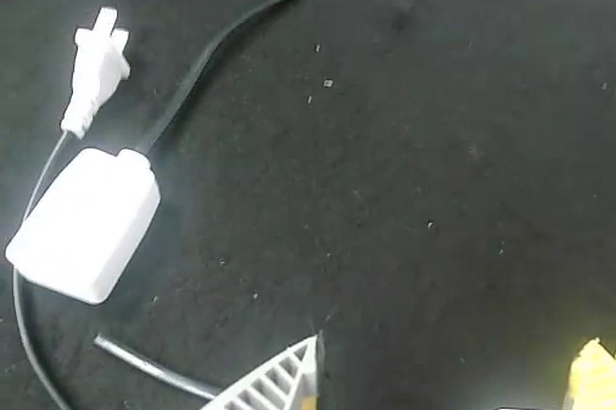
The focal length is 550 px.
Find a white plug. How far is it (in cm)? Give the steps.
Position in the image: (101, 66)
Edge pixels: (74, 69), (126, 78)
Span in pixels = sqrt((126 - 74)^2 + (78 - 69)^2) = 53 px
True span ≈ 2.0 cm
Distance = focal length * true span / span in pixels = 550 * 2.0 / 53 = 20.8 cm
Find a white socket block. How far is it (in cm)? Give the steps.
Position in the image: (74, 246)
Edge pixels: (48, 287), (127, 150)
Span in pixels = sqrt((127 - 48)^2 + (287 - 150)^2) = 158 px
True span ≈ 5.4 cm
Distance = focal length * true span / span in pixels = 550 * 5.4 / 158 = 18.8 cm
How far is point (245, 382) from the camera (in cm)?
10.7
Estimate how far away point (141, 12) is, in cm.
24.3
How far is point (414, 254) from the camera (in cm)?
22.1
